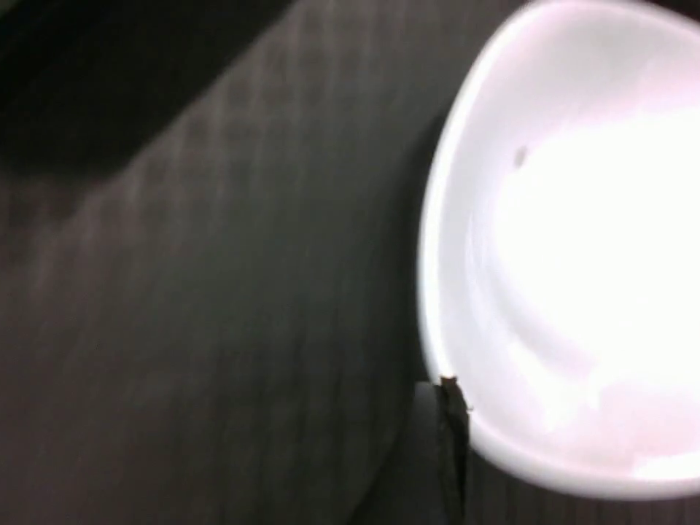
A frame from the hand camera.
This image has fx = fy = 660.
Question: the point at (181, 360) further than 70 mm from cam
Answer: Yep

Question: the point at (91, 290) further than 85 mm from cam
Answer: Yep

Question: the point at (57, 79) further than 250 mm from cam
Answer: Nope

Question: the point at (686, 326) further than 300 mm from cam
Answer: Nope

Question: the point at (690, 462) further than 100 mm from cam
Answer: Yep

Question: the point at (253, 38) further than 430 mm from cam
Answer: Nope

